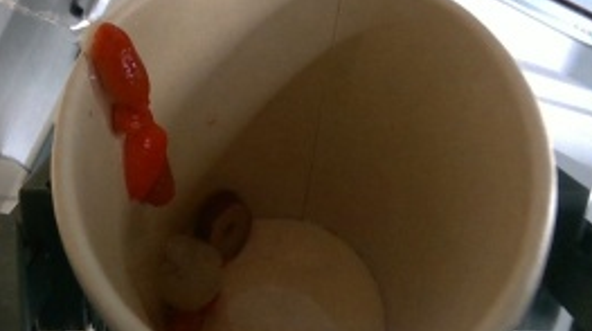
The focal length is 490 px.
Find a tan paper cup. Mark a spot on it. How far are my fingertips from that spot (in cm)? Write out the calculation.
Where the fingertips would meet: pixel (275, 131), depth ~ 11.2 cm
Tan paper cup: pixel (345, 106), depth ~ 12.1 cm
Ahead = object depth - fingertip depth = 12.1 - 11.2 = 0.9 cm
Right of the fingertips ~ 1.8 cm
Down from the fingertips ~ -0.6 cm
Distance = sqrt(ahead**2 + right**2 + down**2) = sqrt(0.9**2 + 1.8**2 + (-0.6)**2) = 2.1 cm
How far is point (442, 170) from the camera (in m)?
0.094
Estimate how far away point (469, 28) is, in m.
0.085
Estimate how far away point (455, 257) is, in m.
0.088
